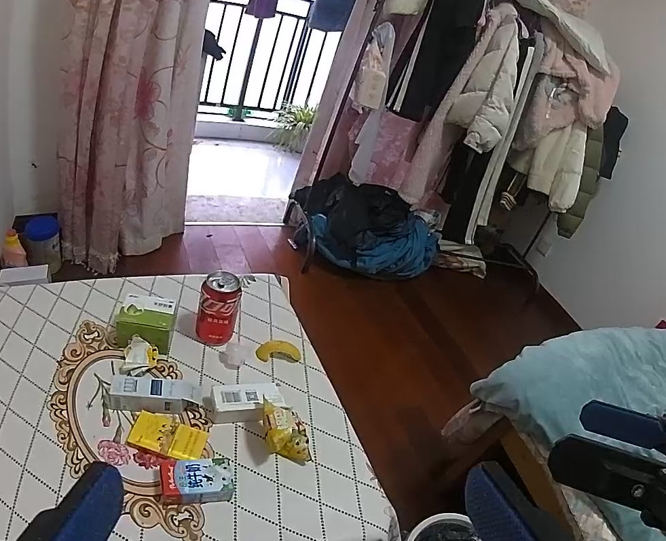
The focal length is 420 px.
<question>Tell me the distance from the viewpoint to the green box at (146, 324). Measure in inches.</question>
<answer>22.5in.</answer>
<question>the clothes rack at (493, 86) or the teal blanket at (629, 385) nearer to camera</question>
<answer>The teal blanket.</answer>
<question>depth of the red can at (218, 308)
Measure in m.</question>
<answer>0.620m.</answer>
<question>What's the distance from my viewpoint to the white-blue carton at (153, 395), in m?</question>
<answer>0.504m.</answer>
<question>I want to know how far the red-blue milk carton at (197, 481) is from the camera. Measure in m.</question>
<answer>0.425m.</answer>
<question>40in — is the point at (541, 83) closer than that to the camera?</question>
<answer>No.</answer>
